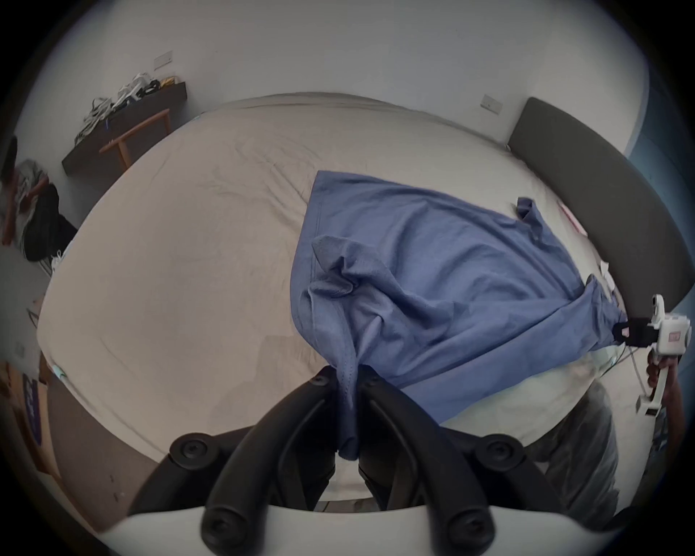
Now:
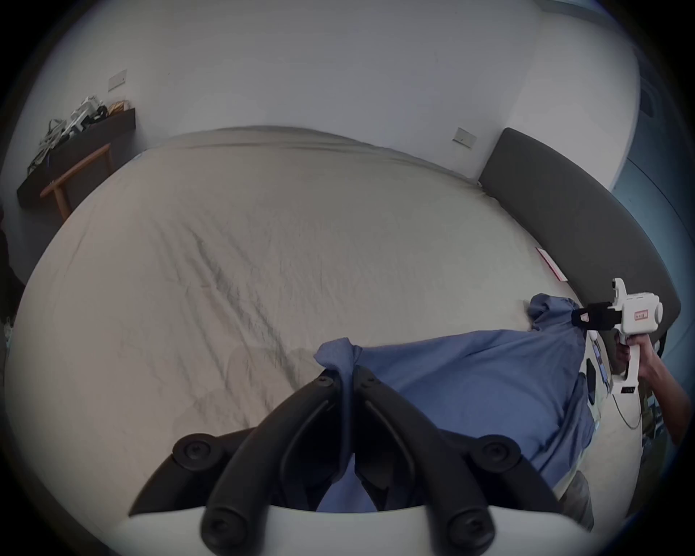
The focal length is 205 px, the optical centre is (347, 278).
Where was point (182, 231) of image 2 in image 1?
[266, 145]
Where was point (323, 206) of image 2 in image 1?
[365, 137]
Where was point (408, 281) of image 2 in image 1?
[427, 176]
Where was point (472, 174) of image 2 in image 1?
[501, 138]
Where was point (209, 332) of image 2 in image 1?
[294, 180]
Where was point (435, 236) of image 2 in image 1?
[452, 163]
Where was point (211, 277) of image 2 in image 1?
[293, 161]
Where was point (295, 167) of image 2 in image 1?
[342, 117]
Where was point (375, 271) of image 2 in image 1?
[403, 168]
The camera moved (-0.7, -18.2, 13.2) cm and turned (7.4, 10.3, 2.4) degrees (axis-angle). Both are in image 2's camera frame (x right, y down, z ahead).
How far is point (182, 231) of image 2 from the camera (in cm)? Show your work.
Match in image 1: (266, 145)
Lens distortion: too large to triangulate
Depth by eye: about 26.8 cm
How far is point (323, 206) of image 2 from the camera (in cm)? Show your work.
Match in image 1: (365, 137)
Lens distortion: too large to triangulate
Depth by eye: about 40.2 cm
